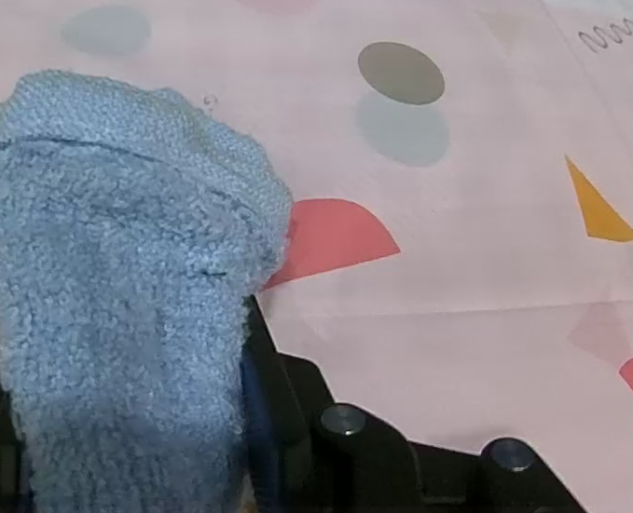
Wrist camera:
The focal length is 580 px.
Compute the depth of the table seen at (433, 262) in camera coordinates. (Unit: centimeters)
15.1
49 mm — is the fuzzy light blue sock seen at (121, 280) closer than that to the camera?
no
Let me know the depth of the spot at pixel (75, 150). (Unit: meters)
0.093
